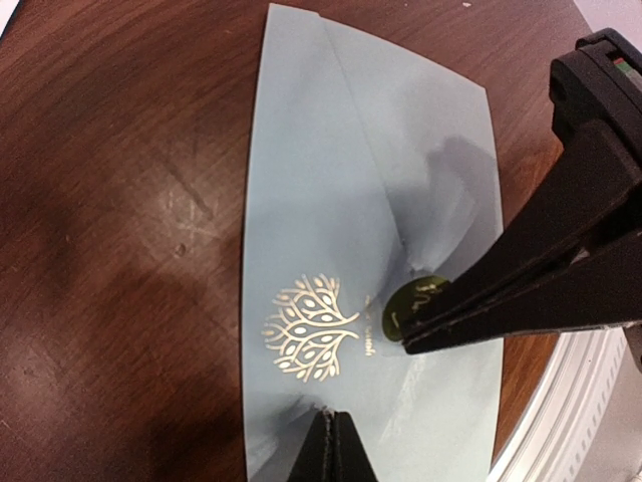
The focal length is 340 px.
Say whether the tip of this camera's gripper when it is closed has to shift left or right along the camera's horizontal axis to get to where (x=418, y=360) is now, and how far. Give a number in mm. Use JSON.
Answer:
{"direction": "right", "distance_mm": 30}

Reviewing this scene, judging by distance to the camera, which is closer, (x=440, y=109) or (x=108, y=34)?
(x=108, y=34)

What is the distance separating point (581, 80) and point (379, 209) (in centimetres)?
7.4

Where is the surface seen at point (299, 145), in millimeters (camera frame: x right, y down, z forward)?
(-9, -33, 101)

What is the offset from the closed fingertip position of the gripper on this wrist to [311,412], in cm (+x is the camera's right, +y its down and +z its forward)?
(-0.7, -0.4, 0.2)

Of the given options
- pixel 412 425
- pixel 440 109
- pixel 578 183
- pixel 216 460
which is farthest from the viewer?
pixel 440 109

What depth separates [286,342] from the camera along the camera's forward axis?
94 mm

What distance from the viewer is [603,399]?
19.4cm

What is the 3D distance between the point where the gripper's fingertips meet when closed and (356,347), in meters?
0.026

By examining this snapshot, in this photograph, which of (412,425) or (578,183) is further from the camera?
(412,425)

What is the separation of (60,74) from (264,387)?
112mm

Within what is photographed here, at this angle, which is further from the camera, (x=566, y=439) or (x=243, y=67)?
(x=566, y=439)

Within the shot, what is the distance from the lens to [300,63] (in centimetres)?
10.3

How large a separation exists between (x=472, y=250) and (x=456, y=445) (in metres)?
0.083

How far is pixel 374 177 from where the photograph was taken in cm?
11.2

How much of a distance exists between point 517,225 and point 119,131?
0.107 m

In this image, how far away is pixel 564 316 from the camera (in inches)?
2.40

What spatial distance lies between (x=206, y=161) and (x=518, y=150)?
15.4 cm

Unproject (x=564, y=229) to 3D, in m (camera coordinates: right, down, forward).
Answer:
(0.052, -0.005, 0.063)

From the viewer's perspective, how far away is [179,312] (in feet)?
0.270

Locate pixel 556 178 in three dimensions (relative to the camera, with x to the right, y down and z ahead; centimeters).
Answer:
(5.2, -1.7, 6.5)

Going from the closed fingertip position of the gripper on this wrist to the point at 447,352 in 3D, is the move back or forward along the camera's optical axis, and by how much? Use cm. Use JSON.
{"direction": "forward", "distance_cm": 2.7}

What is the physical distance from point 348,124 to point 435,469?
0.137m

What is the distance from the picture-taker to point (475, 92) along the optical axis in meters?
0.145

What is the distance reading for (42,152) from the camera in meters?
0.067

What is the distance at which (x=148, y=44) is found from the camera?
0.268ft

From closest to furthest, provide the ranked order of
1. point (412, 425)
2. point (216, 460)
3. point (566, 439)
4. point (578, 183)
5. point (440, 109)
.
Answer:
1. point (578, 183)
2. point (216, 460)
3. point (412, 425)
4. point (440, 109)
5. point (566, 439)
